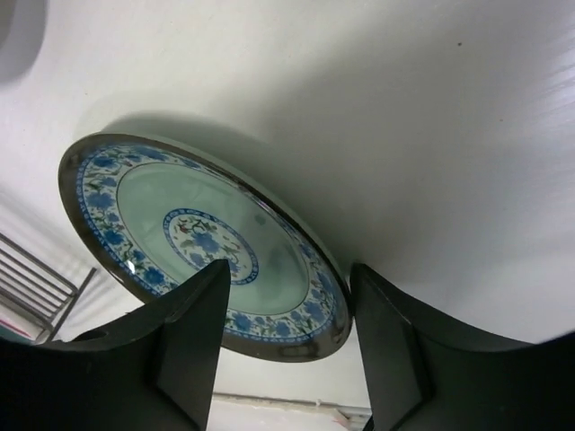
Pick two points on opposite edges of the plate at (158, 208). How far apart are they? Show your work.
Actual size ≈ 13.8 cm
Opposite edges: (61, 163), (349, 326)
Size in the image = √((349 - 61)² + (326 - 163)²) = 331 px
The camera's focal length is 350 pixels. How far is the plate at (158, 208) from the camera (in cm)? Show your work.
Distance = focal length × actual size / size in the image = 350 × 13.8 / 331 = 14.6 cm
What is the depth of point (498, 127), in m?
0.087
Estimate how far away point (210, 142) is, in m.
0.128
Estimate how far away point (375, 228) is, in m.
0.127
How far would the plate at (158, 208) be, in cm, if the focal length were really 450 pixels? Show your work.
Distance = focal length × actual size / size in the image = 450 × 13.8 / 331 = 18.8 cm
